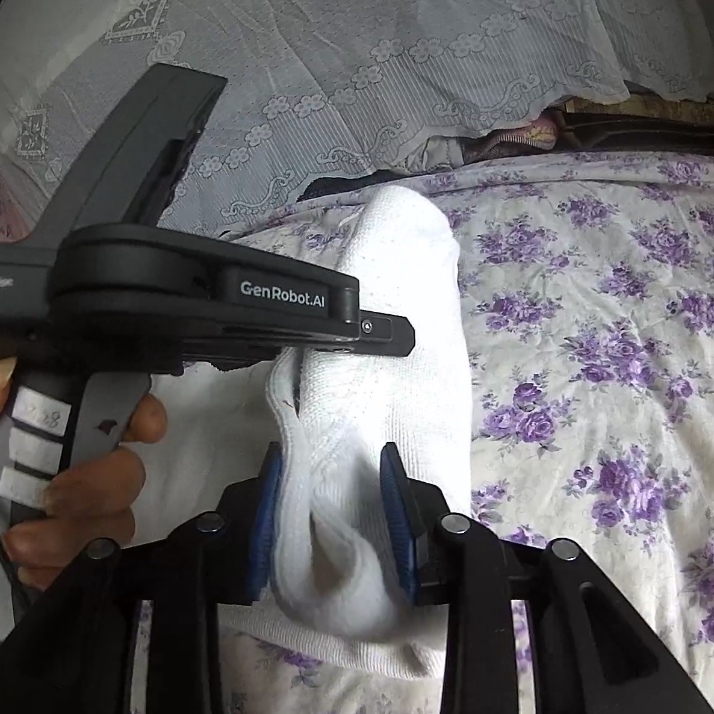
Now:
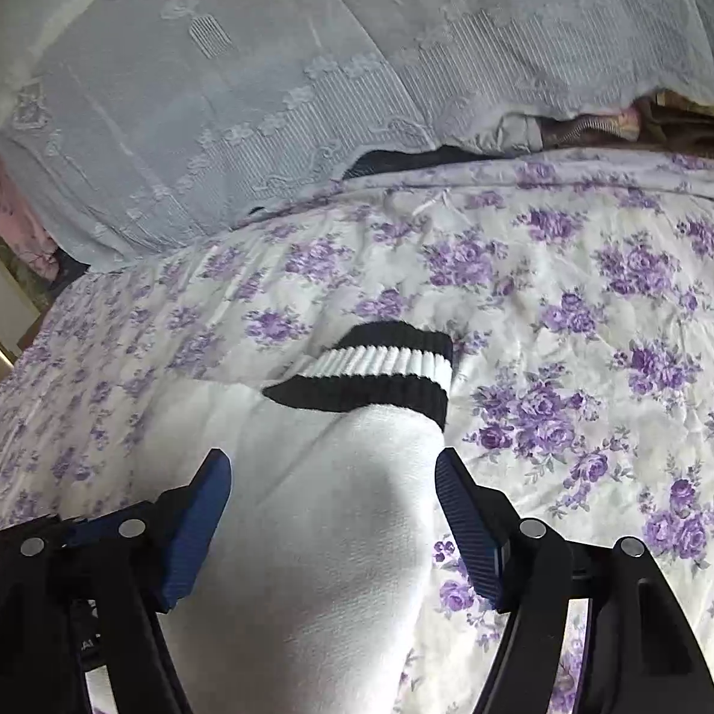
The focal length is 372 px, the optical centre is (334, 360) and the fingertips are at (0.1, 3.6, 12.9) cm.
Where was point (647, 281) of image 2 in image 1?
[521, 251]
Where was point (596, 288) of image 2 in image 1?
[474, 262]
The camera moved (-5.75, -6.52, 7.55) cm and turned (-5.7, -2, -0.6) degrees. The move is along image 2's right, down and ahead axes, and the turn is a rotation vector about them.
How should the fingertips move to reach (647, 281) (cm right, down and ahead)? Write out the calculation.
Match in image 1: (521, 251)
Lens distortion: too large to triangulate
Depth ≈ 20.2 cm
Right of the camera ≈ 23.8 cm
Down from the camera ≈ -6.0 cm
Offset = (right, down, depth) - fingertips = (23.8, -6.0, 20.2) - (0.1, 3.6, 12.9) = (23.7, -9.6, 7.3) cm
Between the fingers? no
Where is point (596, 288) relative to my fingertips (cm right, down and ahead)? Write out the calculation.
Match in image 1: (474, 262)
Lens distortion: too large to triangulate
Depth ≈ 22.6 cm
Right of the camera ≈ 19.8 cm
Down from the camera ≈ -5.4 cm
Offset = (right, down, depth) - fingertips = (19.8, -5.4, 22.6) - (0.1, 3.6, 12.9) = (19.7, -9.0, 9.7) cm
Between the fingers? no
